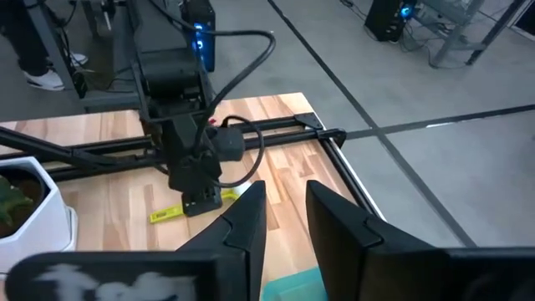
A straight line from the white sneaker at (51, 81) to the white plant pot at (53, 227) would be 181.3 centimeters long.
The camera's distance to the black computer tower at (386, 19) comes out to 320.5 centimeters.
